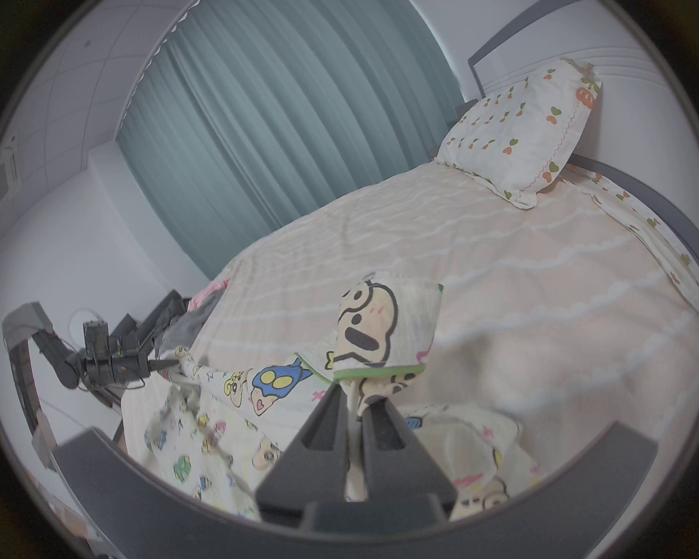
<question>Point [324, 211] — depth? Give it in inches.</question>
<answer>Maybe 38.5 in.</answer>
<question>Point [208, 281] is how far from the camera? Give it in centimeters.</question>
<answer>It's about 227.0 cm away.</answer>
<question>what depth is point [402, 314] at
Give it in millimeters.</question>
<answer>Maybe 68 mm.</answer>
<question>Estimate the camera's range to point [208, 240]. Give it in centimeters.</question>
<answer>Close to 185.5 cm.</answer>
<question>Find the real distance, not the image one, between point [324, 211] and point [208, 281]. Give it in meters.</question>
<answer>It's about 2.270 m.</answer>
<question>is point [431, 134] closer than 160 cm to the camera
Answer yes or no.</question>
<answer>Yes</answer>
